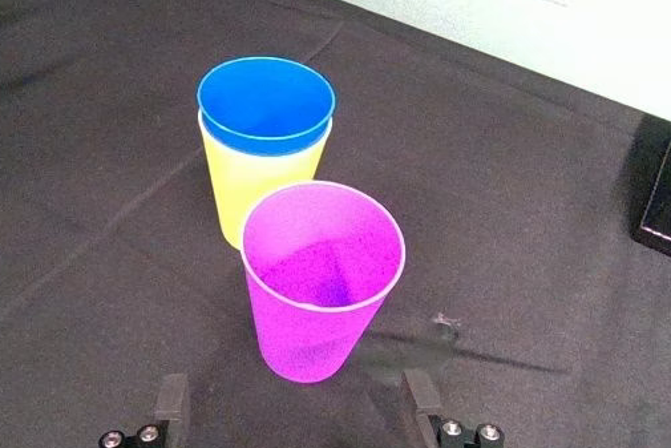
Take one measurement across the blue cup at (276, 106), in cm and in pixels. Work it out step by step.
Real span ≈ 6.3 cm
Endpoints: (199, 106), (334, 106)
Span in pixels = 334 - 199 = 135 px
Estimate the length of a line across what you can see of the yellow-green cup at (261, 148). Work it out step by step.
Real span ≈ 6.0 cm
Endpoints: (206, 160), (329, 135)
Span in pixels = sqrt((329 - 206)^2 + (160 - 135)^2) = 126 px
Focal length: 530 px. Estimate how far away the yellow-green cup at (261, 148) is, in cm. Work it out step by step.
Depth = focal length * real span / span in pixels = 530 * 6.0 / 126 = 25.2 cm
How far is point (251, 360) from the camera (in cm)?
25.4
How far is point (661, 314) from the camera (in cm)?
28.5
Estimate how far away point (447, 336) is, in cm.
26.8
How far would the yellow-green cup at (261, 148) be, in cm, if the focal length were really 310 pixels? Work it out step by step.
Depth = focal length * real span / span in pixels = 310 * 6.0 / 126 = 14.8 cm
